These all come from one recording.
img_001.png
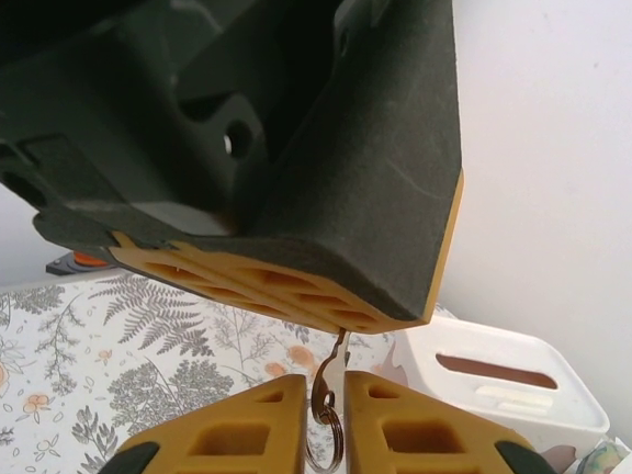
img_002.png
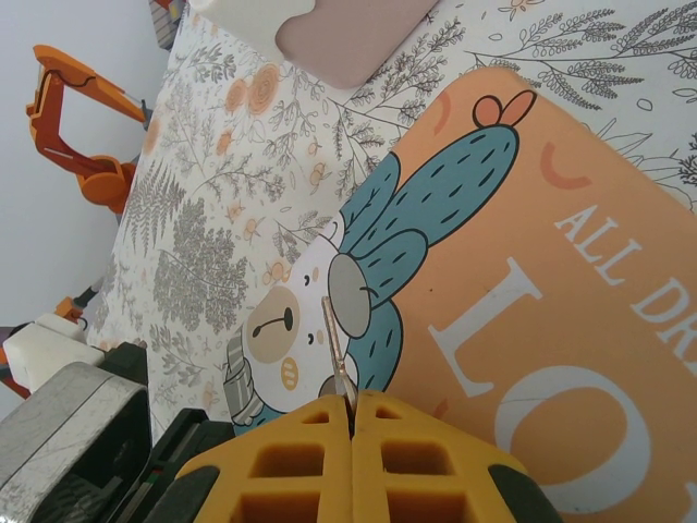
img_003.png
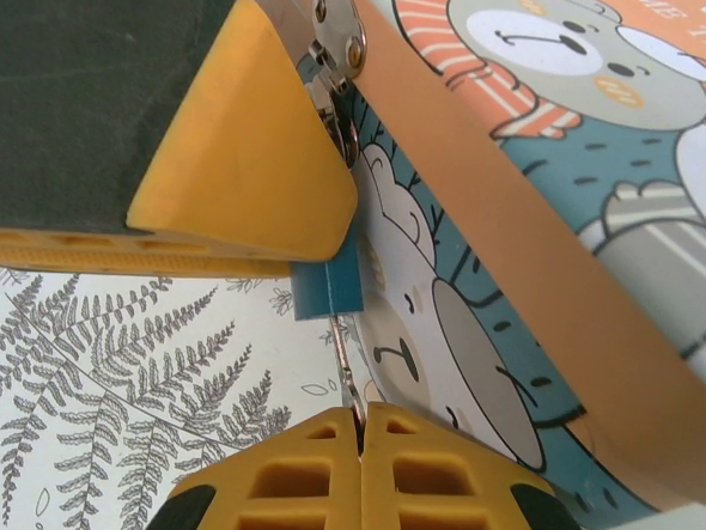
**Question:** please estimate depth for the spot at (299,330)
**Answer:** 174 mm

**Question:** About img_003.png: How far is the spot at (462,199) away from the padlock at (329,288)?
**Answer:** 35 mm

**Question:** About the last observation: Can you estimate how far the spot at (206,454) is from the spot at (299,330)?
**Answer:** 52 mm

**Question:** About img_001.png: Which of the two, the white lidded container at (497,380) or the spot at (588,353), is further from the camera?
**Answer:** The spot at (588,353)

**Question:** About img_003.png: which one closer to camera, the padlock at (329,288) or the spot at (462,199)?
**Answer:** The spot at (462,199)

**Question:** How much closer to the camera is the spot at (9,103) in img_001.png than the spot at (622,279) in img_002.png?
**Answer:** 32 mm

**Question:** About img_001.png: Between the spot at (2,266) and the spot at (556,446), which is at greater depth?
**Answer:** The spot at (2,266)

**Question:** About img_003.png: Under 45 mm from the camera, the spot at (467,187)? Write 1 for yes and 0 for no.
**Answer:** 0

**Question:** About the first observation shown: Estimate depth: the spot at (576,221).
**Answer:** 546 mm

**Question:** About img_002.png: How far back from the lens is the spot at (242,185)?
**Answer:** 310 mm

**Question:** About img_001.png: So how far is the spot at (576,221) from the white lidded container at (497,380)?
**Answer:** 270 mm

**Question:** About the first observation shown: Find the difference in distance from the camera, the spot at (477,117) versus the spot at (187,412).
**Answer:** 261 mm

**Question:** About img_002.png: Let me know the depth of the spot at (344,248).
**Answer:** 119 mm

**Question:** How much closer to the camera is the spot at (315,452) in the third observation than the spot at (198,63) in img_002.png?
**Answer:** 335 mm

